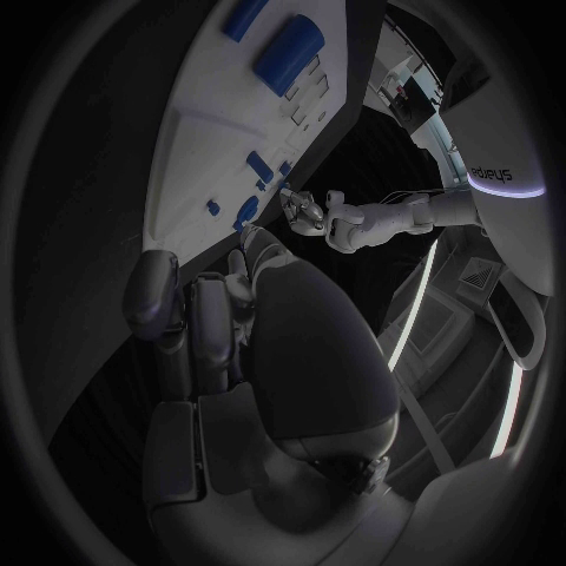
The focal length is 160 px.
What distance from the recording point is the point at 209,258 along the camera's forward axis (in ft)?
1.280

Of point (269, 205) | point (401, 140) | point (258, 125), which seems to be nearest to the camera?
point (258, 125)

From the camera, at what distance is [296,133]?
24.3cm

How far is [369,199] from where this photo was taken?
1022 mm

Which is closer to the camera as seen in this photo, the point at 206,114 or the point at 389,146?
the point at 206,114

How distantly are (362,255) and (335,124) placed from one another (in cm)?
83.8

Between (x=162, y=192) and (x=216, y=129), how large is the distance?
0.065 metres

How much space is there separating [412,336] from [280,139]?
2.496m

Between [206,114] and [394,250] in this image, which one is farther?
[394,250]

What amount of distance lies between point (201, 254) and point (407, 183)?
1.566 m

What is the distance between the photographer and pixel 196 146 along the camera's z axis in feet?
0.341

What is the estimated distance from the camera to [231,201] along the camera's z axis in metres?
0.260

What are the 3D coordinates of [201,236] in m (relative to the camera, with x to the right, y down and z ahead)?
(-0.139, -0.065, 0.258)

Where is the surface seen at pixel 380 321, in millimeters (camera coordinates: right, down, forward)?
(823, 255, 1124)

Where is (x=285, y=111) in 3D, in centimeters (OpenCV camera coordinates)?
(0.9, -18.0, 16.2)

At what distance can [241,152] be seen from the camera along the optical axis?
16.1 centimetres

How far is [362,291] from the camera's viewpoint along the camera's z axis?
42.85 inches

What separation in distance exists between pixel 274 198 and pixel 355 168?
0.880m

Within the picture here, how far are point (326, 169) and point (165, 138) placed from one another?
113.1cm

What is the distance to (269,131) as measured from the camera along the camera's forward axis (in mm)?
186

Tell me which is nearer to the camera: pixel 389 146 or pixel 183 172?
pixel 183 172

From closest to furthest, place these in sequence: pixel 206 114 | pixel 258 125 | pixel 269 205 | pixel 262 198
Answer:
pixel 206 114
pixel 258 125
pixel 262 198
pixel 269 205

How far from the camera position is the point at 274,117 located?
16.7 centimetres
